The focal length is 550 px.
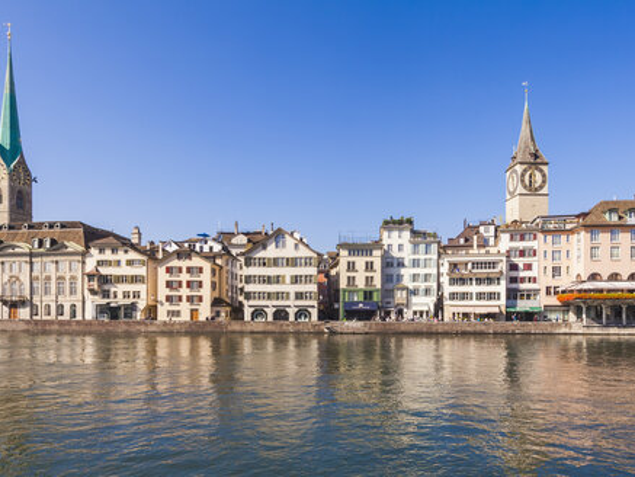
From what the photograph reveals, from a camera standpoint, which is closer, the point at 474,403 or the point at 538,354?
the point at 474,403

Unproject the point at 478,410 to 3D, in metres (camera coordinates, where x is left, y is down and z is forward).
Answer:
(-9.02, 9.63, 30.29)

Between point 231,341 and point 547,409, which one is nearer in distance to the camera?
point 547,409

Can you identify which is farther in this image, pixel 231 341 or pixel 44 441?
pixel 231 341

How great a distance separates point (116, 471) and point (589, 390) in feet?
95.4

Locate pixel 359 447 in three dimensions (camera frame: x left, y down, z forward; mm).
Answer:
(-1880, 9183, 24250)

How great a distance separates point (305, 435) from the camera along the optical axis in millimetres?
25936

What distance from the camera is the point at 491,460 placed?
72.6 ft

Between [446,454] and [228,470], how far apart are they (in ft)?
29.4

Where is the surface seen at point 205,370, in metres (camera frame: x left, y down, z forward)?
(9.08, 10.81, 46.16)

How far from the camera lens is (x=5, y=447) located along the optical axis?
2521 cm

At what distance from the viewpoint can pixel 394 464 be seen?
21.9 meters

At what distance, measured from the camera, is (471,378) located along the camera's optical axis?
40793 mm

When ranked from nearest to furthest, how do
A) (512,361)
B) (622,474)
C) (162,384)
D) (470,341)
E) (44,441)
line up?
(622,474), (44,441), (162,384), (512,361), (470,341)

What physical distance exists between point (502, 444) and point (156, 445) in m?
15.2

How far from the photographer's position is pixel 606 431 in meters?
25.6

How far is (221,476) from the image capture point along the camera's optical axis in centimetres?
2101

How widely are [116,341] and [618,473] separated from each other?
6812cm

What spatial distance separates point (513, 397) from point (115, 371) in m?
31.1

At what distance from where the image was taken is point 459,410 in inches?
1196

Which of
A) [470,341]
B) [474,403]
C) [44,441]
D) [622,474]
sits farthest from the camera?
[470,341]

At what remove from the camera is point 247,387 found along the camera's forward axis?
3780 centimetres

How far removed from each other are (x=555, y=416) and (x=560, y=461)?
7639 millimetres
